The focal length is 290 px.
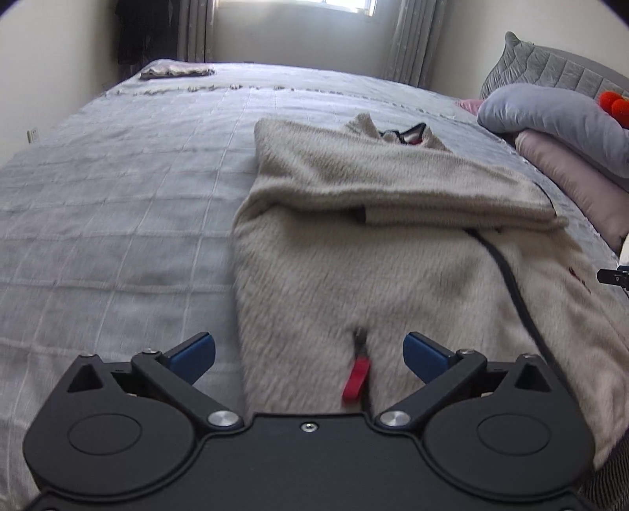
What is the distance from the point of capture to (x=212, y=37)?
5.498 feet

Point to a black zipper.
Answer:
[511, 283]

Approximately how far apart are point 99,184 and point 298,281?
31.9 cm

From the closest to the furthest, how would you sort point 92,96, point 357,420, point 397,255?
point 357,420 < point 397,255 < point 92,96

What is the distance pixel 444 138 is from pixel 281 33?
2.033 metres

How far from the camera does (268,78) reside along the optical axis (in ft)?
3.013

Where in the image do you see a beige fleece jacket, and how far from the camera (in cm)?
(392, 184), 31.0 cm

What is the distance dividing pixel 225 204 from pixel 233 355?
18.4 centimetres

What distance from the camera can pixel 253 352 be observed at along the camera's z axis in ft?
0.545

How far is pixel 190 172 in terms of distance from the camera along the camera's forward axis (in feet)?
1.167

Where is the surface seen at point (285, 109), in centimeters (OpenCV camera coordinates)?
(-5.3, -37.0, 61.7)

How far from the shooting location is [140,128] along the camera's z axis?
1.513ft

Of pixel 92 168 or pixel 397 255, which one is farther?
pixel 92 168

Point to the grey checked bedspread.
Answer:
(117, 196)

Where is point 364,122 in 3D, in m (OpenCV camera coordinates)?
(0.104, -0.266, 0.490)

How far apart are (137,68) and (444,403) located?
2.542 m

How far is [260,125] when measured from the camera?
1.231ft

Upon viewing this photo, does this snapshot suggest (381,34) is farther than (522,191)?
Yes

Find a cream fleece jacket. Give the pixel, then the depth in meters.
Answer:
(392,267), 0.249 meters

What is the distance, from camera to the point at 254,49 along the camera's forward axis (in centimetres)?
190.6

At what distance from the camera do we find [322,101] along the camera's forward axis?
73.0 centimetres
